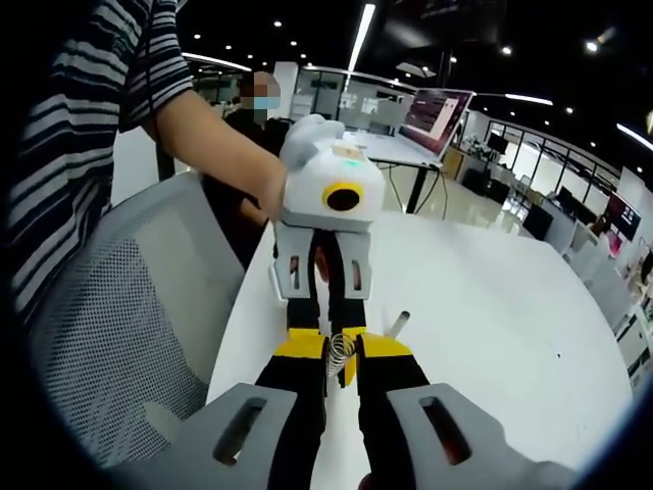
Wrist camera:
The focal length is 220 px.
The spot at pixel (365, 121) is at a depth of 14.2 ft.
The camera is separated from the spot at pixel (333, 87) by 13.1 ft.
From the camera's viewpoint, the farther of the spot at pixel (196, 166) and the spot at pixel (484, 162) is the spot at pixel (484, 162).
From the lens, the spot at pixel (332, 88) is about 13.1 ft away.
